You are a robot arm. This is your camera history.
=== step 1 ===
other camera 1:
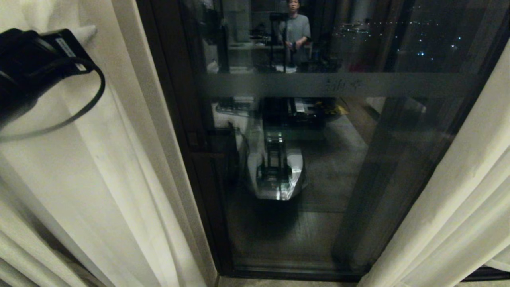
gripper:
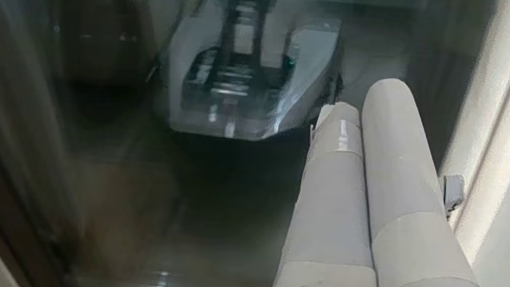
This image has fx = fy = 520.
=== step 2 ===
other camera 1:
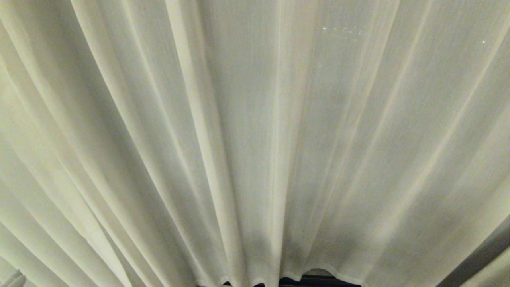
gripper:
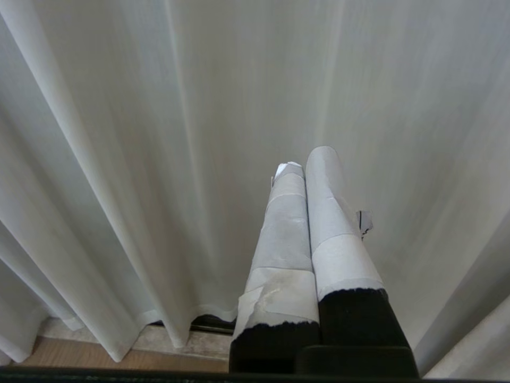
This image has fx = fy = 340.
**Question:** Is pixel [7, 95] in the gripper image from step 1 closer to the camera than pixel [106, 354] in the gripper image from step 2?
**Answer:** Yep

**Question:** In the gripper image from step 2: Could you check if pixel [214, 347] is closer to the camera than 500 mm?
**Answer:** Nope

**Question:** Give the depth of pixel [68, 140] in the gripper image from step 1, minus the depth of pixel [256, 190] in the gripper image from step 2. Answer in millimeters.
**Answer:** 157 mm

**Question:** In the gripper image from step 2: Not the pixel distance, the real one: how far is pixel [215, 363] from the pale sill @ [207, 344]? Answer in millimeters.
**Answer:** Around 85 mm

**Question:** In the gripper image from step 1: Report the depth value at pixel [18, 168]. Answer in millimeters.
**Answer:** Around 952 mm

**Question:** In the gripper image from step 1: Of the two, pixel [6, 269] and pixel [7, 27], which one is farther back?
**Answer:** Pixel [6, 269]

